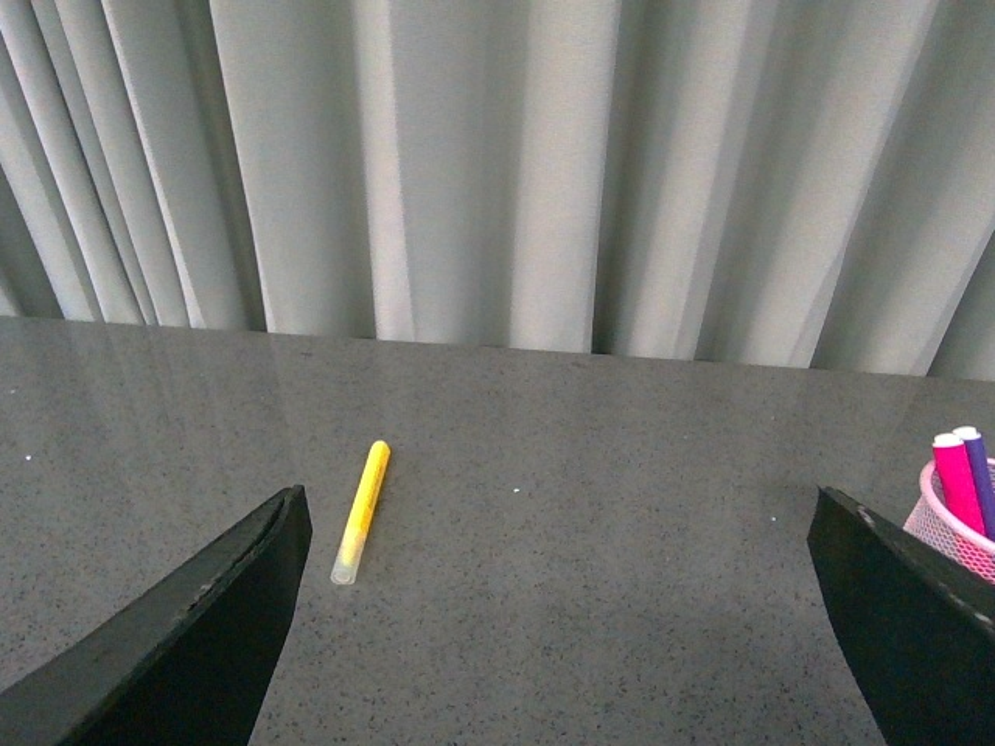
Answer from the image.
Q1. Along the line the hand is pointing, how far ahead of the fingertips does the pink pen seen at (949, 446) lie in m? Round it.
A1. 0.20

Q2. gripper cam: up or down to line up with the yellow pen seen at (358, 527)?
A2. down

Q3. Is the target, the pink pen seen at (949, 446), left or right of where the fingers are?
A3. right

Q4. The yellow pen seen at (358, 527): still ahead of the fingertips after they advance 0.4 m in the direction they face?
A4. No.

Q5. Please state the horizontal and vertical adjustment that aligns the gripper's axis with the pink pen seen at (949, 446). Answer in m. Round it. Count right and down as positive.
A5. [0.24, 0.13]

